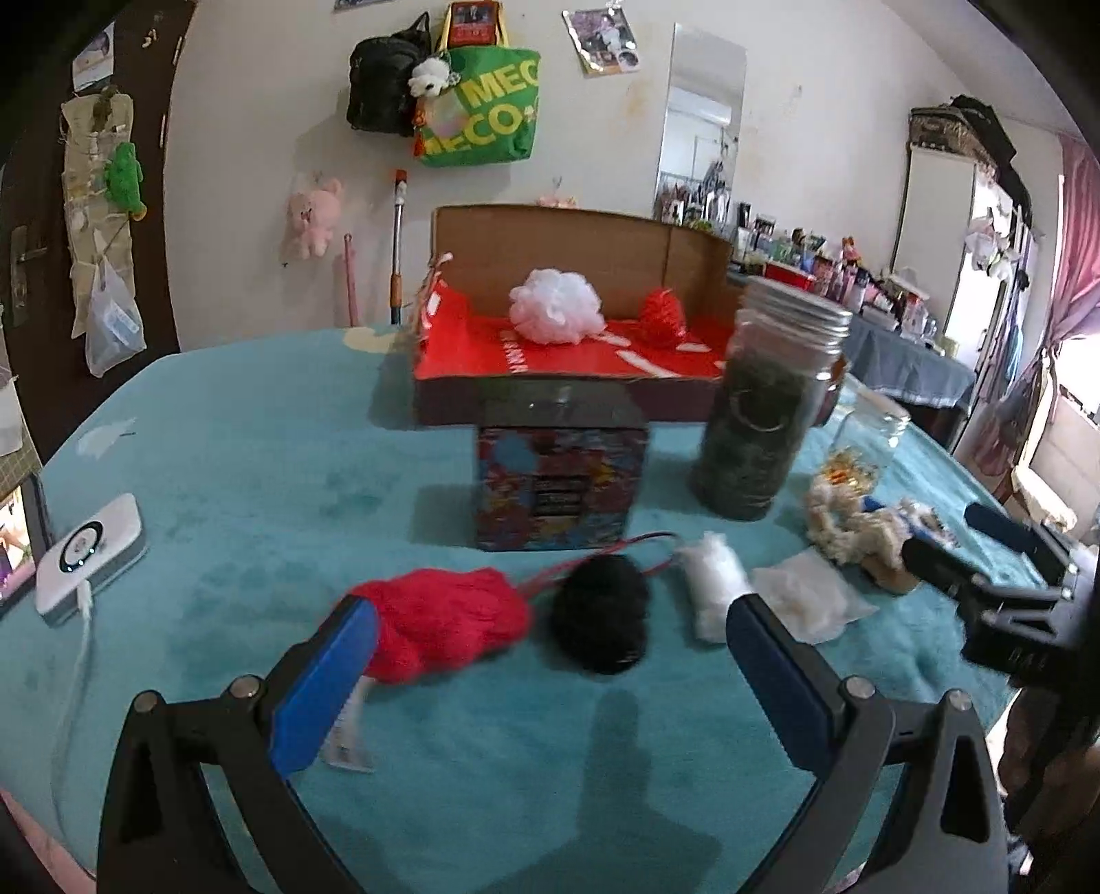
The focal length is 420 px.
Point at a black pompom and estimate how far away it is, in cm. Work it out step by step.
Position in the image: (600, 613)
Endpoints: (547, 610), (648, 617)
Size in pixels = √((648 − 547)² + (617 − 610)²) = 101 px
Physical size ≈ 3.7 cm
Depth = focal length × physical size ÷ size in pixels = 420 × 3.7 ÷ 101 = 15.4 cm
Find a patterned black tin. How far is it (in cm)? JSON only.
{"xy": [559, 467], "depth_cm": 16.7}
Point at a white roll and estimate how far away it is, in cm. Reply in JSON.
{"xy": [711, 584], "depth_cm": 16.3}
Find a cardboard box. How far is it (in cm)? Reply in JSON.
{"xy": [572, 343], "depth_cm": 41.3}
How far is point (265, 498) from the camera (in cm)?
19.9
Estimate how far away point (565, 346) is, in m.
0.41
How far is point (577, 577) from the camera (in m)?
0.15
